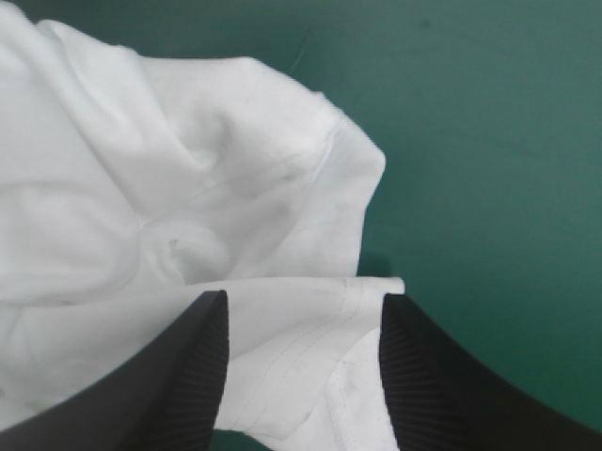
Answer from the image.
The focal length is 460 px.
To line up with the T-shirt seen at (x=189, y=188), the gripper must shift left.
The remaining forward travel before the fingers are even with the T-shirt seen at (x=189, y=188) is 0.033 meters.
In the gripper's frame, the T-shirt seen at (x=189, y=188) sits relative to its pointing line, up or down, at 0.027 meters up.
